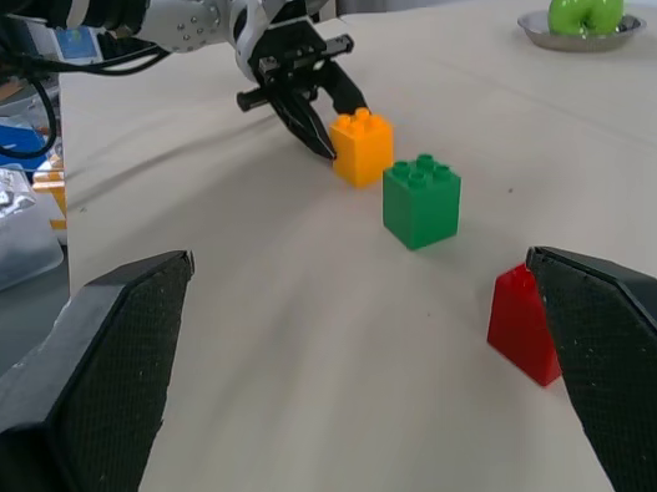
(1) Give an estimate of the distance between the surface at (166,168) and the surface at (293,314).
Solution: Looks like 19.6 cm.
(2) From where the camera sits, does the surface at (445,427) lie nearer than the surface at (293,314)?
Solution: Yes
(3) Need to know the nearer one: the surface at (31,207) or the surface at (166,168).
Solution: The surface at (166,168) is nearer the lens.
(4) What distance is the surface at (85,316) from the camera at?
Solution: The depth is 7.1 cm.
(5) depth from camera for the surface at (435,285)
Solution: Roughly 24.9 cm from the viewpoint.
